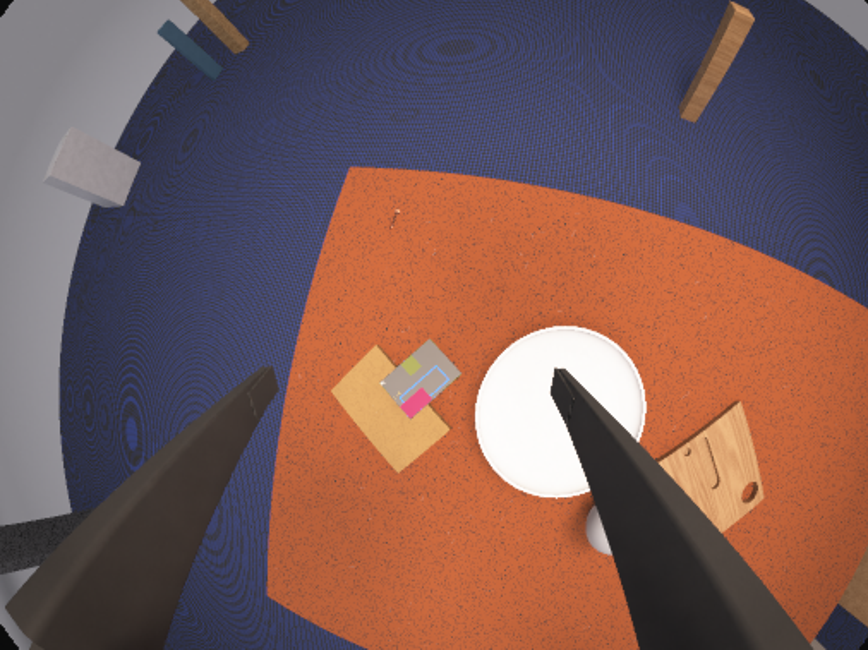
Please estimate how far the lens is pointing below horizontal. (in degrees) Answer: 75
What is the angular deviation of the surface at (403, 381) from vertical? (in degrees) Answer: 78
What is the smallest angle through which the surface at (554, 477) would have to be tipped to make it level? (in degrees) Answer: 18
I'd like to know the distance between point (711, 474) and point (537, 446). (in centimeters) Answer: 22.3
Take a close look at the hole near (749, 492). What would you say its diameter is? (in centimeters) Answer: 3.0
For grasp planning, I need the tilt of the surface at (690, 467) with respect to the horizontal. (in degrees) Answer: 0
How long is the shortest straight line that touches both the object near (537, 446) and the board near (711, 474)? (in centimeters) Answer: 3.4
